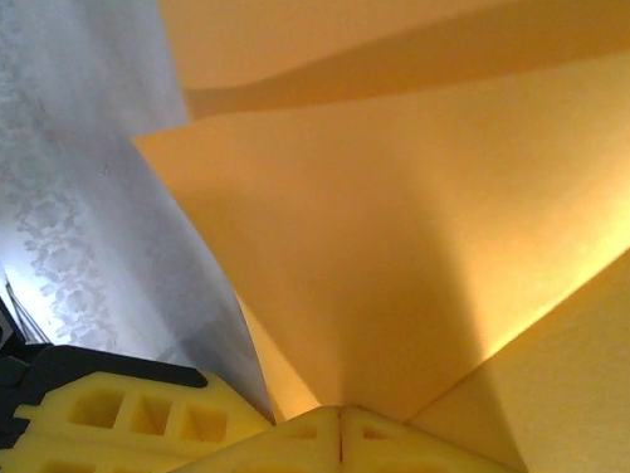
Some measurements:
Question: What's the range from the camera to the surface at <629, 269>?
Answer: 4.6 cm.

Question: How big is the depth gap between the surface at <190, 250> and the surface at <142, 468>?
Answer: 2.5 cm.

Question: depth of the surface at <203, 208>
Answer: 10.3 cm.

